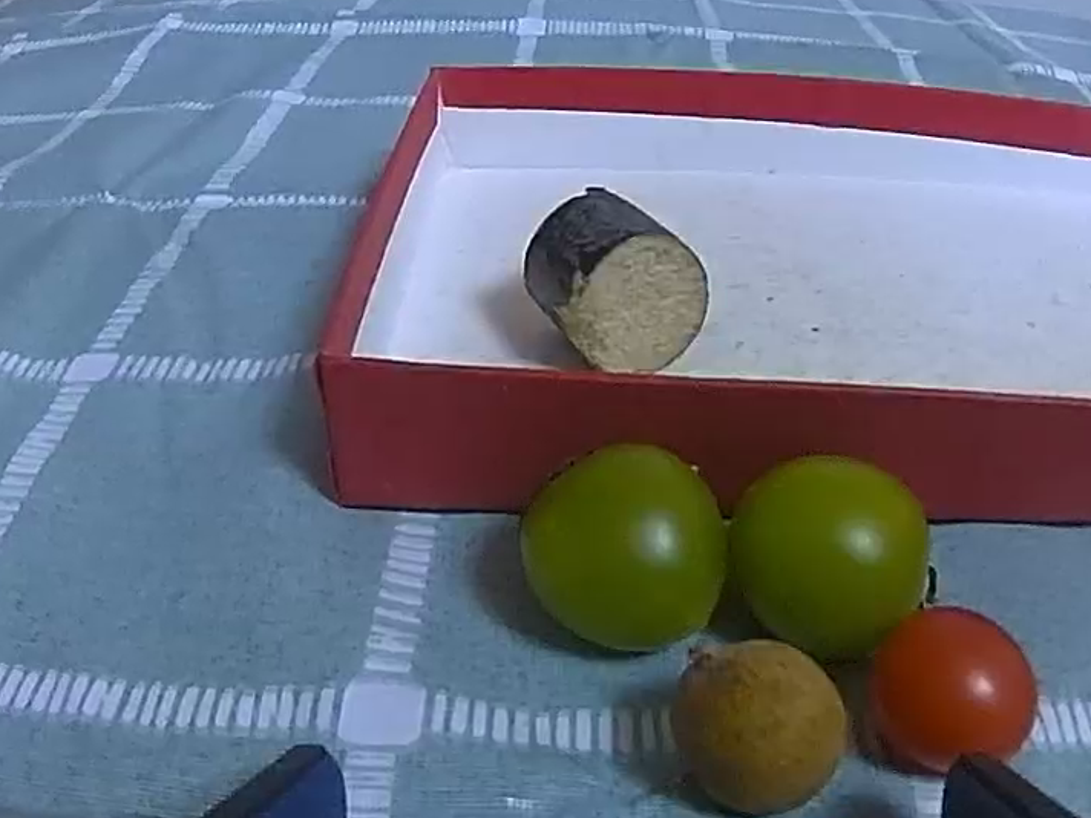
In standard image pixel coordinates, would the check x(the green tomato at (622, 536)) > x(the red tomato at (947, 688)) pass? No.
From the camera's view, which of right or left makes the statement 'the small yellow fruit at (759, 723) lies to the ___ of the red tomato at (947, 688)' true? Left.
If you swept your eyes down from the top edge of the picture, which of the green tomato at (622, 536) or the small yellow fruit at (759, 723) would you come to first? The green tomato.
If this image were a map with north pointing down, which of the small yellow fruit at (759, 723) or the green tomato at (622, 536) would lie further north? The small yellow fruit.
